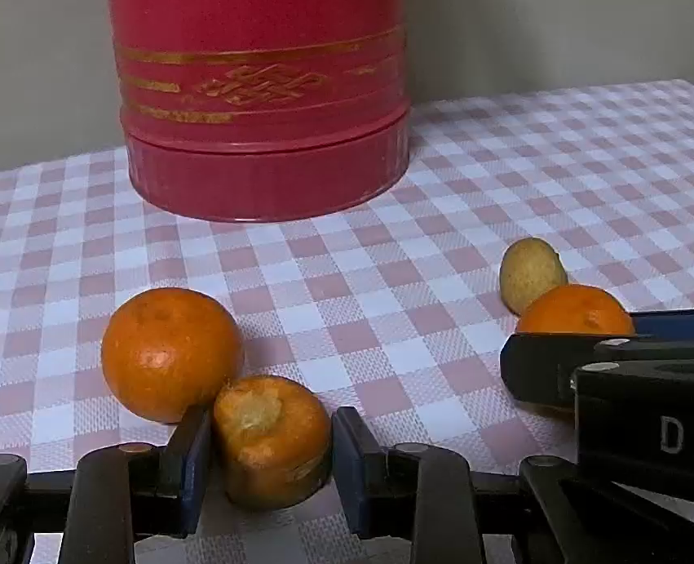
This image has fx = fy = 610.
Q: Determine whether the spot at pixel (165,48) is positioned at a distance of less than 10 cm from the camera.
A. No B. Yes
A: A. No
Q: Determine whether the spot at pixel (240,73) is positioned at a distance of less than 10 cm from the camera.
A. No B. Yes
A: A. No
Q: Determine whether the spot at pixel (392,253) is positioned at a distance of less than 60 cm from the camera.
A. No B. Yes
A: B. Yes
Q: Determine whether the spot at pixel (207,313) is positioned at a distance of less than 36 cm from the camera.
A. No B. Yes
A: B. Yes
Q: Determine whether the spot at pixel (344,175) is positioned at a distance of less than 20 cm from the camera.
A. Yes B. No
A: B. No
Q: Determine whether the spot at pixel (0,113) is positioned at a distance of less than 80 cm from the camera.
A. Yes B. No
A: A. Yes
